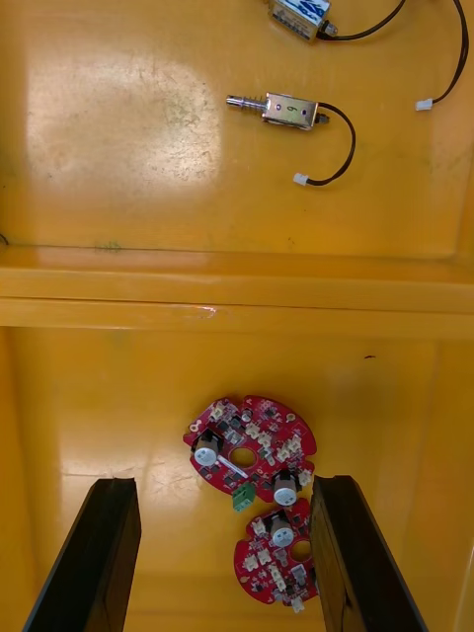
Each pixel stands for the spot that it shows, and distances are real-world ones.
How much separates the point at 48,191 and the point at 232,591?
342 millimetres

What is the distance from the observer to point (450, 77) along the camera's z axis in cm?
22.7

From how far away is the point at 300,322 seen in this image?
0.197m

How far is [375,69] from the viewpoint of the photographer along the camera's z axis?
8.91 inches

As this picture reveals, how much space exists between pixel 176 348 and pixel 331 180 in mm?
150

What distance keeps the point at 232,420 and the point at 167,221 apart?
0.141m

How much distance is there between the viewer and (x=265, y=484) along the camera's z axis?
0.287 meters

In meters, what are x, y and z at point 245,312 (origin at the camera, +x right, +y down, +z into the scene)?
(0.009, 0.003, 0.196)

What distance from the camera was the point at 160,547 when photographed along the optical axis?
31.2cm

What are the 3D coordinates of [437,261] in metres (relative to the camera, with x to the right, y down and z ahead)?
(0.138, -0.030, 0.252)

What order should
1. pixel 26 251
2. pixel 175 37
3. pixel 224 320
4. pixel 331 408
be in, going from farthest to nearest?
pixel 331 408, pixel 26 251, pixel 175 37, pixel 224 320

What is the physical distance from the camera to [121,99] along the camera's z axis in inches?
9.16

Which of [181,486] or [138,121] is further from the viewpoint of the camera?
[181,486]

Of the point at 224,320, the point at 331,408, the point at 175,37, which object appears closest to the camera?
the point at 224,320

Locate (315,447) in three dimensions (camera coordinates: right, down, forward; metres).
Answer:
(0.061, 0.098, 0.269)

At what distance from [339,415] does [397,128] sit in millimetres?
194

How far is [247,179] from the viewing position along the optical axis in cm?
24.3

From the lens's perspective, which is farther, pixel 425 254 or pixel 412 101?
pixel 425 254

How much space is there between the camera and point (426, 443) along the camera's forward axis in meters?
0.281

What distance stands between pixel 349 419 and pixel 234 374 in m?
0.091

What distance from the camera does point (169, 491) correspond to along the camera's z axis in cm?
29.9

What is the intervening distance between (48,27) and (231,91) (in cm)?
11.2

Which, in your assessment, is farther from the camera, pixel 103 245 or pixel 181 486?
pixel 181 486
